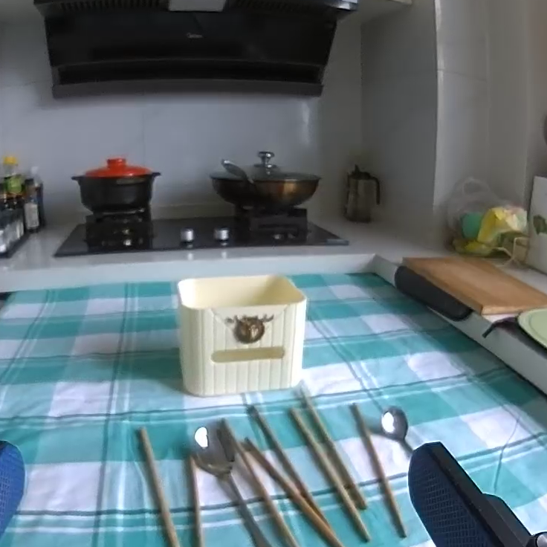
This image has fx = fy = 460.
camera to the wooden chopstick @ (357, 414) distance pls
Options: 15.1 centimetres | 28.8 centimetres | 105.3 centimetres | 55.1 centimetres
55.1 centimetres
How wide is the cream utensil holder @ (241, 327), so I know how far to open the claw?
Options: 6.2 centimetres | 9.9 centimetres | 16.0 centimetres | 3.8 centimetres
16.0 centimetres
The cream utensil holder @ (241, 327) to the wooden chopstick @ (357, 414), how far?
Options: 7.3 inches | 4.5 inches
7.3 inches
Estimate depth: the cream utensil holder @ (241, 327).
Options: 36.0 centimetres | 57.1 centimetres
57.1 centimetres
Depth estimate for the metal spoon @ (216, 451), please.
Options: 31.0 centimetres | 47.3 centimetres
47.3 centimetres
